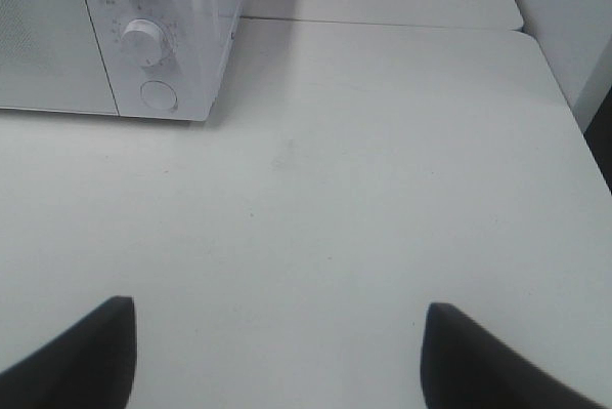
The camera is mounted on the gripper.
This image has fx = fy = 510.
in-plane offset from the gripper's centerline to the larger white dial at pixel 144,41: 11 centimetres to the left, then 4 centimetres up
